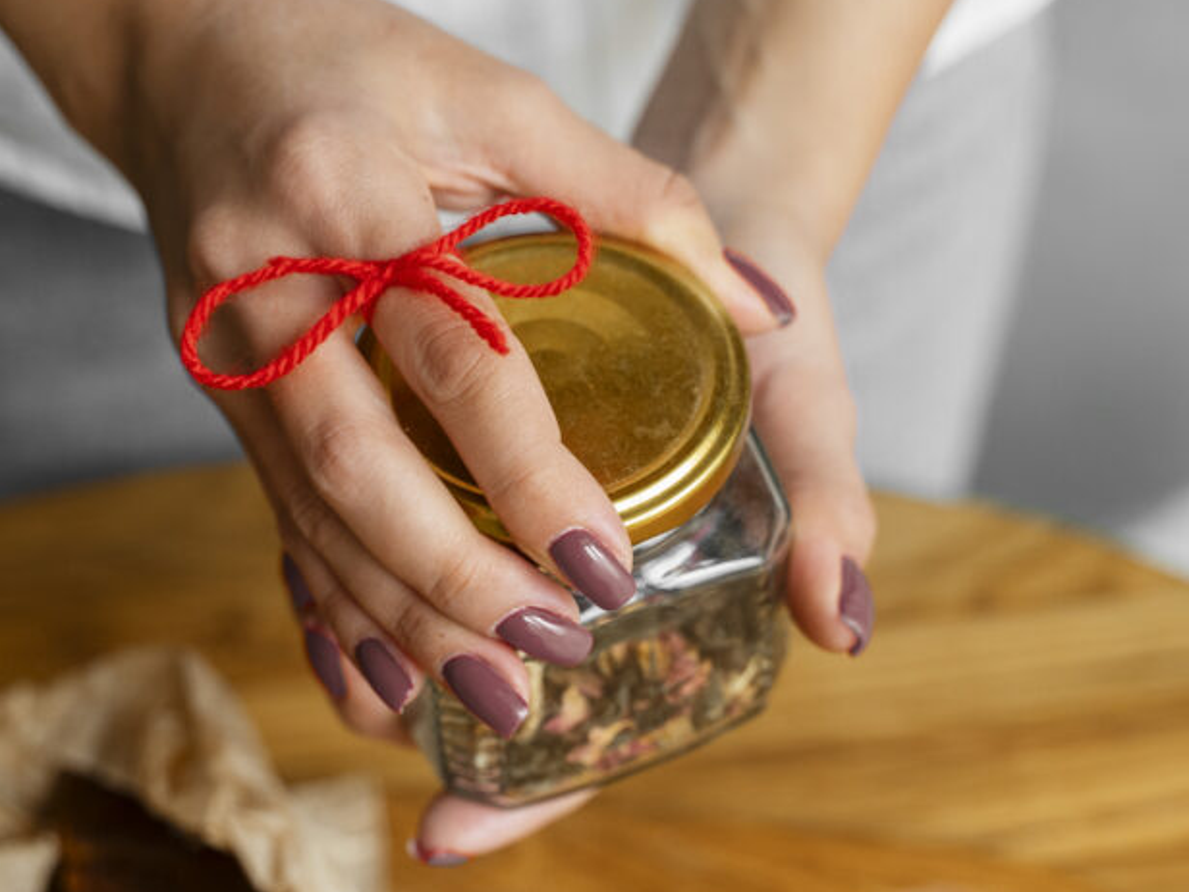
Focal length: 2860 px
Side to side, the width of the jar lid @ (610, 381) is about 6.7 centimeters.
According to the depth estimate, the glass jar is 47.5 centimeters from the camera.
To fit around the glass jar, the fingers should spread 5.7 centimeters.
